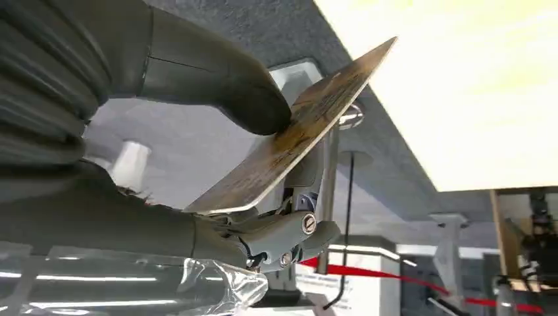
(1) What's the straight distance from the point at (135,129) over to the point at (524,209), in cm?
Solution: 329.0 centimeters
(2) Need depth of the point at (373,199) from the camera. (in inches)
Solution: 123.2 inches
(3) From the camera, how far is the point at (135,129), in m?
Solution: 2.345 meters
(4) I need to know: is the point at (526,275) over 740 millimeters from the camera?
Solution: Yes
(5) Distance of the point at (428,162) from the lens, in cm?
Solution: 42.3 centimeters
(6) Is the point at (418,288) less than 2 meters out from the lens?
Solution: No
